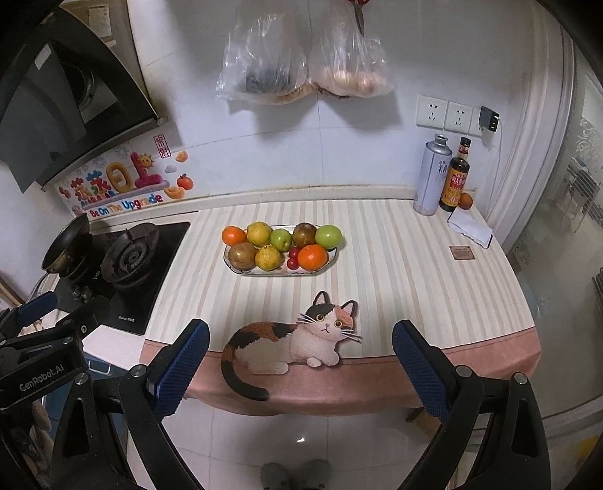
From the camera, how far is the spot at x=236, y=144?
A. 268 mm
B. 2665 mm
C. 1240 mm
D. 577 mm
D
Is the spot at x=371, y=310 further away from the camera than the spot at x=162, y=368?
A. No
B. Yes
B
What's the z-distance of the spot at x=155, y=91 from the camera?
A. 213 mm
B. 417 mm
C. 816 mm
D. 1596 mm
B
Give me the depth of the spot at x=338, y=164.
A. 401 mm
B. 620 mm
B
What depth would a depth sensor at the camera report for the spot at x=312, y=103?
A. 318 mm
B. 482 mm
B
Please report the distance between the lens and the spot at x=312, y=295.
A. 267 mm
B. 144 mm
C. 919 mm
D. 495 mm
D
